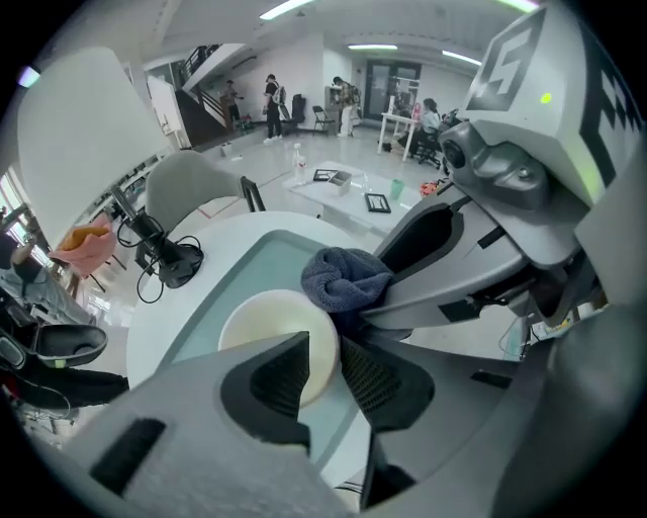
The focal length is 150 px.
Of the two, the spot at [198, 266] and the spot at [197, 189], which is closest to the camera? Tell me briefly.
It looks like the spot at [198, 266] is nearer.

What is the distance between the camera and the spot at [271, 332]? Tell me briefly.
That's 11.6cm.

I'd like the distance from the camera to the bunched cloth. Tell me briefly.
It's roughly 8.3cm from the lens.

